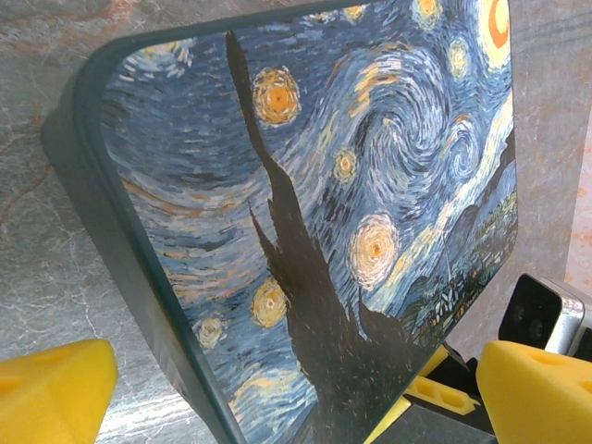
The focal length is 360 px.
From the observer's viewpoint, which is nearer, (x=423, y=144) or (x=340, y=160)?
(x=340, y=160)

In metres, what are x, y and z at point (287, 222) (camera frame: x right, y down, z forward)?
(-0.001, 0.000, 0.088)

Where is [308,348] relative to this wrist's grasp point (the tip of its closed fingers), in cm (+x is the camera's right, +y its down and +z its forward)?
(0.3, -0.1, 0.3)

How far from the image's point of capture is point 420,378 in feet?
0.546

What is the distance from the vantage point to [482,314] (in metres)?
0.361

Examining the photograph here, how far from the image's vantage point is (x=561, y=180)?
488 millimetres

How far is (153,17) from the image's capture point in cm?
13.2

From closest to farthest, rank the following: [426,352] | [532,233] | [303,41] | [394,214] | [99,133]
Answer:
[99,133], [303,41], [394,214], [426,352], [532,233]

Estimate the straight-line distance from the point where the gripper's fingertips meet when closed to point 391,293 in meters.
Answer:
0.042

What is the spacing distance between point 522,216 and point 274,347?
409 millimetres

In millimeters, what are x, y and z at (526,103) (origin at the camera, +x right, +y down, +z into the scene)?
(245, -124, 374)

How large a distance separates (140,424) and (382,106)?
0.494 feet

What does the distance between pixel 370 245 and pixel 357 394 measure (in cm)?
4.7

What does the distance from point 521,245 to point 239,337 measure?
0.429 metres

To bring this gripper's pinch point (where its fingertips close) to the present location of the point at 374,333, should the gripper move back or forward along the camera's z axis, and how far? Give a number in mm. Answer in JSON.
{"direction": "forward", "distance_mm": 22}

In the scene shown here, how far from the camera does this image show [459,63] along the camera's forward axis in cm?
12.8

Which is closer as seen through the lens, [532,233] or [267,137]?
[267,137]

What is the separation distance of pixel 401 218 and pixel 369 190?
0.064 ft

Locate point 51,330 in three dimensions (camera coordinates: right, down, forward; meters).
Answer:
(-0.082, 0.037, 0.122)

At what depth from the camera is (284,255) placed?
88mm

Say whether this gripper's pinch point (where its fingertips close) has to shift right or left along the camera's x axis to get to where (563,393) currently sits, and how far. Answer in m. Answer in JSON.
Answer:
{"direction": "right", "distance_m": 0.049}

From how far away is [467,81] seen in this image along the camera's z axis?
134 millimetres

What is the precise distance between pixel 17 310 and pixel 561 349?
0.213 metres

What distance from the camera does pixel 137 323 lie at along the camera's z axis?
13.9cm

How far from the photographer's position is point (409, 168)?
11.6cm

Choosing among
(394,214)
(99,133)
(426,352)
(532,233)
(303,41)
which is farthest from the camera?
(532,233)
